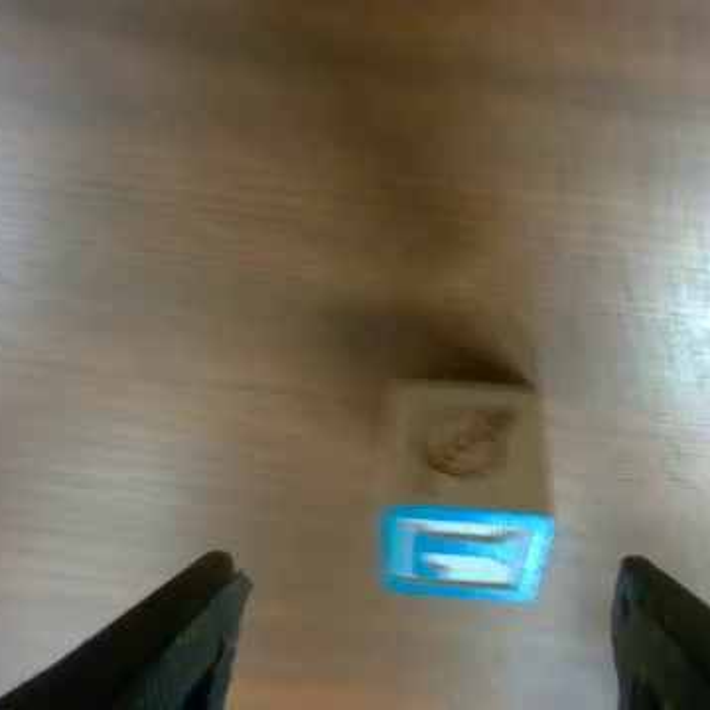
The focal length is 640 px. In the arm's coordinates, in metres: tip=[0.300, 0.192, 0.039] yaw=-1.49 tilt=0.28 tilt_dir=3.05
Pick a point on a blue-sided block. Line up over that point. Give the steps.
Blue-sided block: at (464, 553)
Where the gripper would land: (429, 454)
Error right in the image ≈ 0.008 m
Error up in the image ≈ -0.017 m
Image right, in the arm's axes = (cos(yaw), sin(yaw)) = (cos(-1.49), sin(-1.49)) = (0.081, -0.997)
Image up, in the arm's axes = (-sin(yaw), cos(yaw)) = (0.997, 0.081)
Move = error right × image right + error up × image up = 0.008 × (0.081, -0.997) + (-0.017) × (0.997, 0.081) = (-0.016, -0.009) m
Target = tip + move = (0.300, 0.192) + (-0.016, -0.009) = (0.284, 0.183) m
Distance to move = √((-0.016)² + (-0.009)²) = 0.018 m
Lined up already (within 0.02 m)? 0.018 < 0.02, so yes
